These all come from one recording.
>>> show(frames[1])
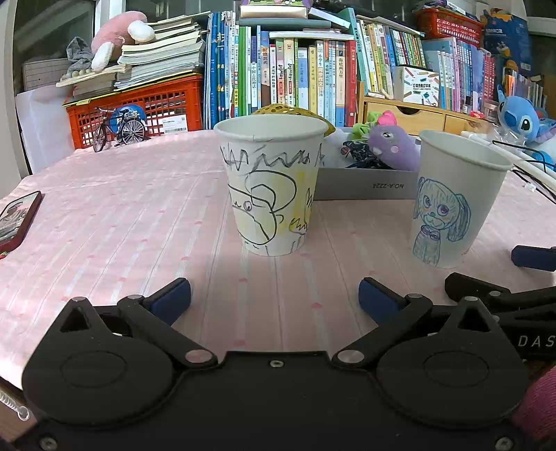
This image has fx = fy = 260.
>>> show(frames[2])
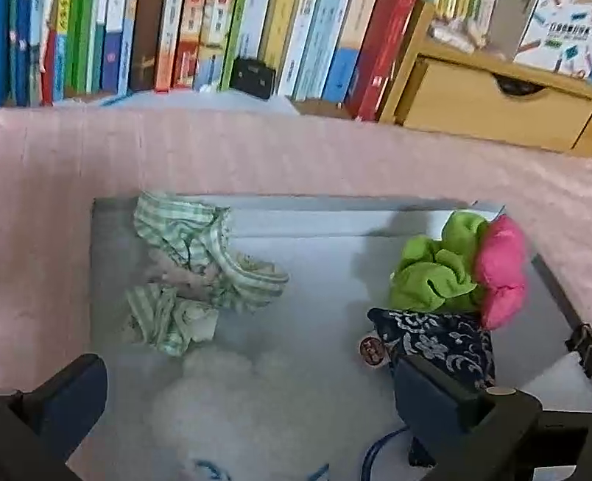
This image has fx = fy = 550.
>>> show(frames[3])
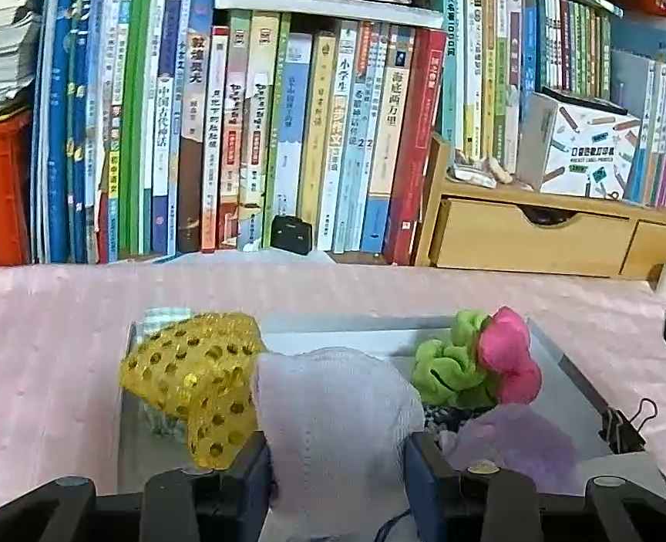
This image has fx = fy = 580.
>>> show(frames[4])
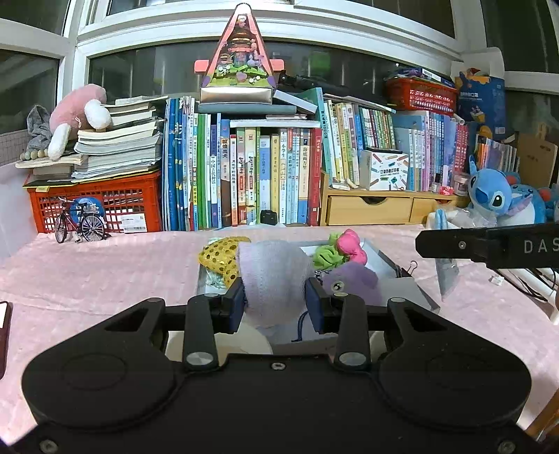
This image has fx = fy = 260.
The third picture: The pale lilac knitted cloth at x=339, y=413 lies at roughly 139 mm from the camera.
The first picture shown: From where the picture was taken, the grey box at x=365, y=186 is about 246 mm away.
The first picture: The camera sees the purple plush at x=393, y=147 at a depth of 261 mm.
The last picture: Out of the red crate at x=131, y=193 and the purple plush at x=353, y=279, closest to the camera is the purple plush.
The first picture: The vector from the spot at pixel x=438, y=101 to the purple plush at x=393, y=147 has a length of 478 mm.
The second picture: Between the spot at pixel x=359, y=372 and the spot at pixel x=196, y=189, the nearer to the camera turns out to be the spot at pixel x=359, y=372.
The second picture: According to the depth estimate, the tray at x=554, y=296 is 353 mm from the camera.
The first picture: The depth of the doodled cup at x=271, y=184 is 150 mm.
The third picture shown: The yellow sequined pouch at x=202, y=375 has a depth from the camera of 252 mm.
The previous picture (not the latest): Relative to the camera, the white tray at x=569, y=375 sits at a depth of 377 mm.
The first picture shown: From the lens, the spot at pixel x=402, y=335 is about 66 mm away.
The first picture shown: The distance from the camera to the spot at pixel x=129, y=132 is 497 mm.
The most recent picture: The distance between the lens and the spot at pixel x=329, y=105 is 578 mm.
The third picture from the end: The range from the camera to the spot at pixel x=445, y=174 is 466 mm.
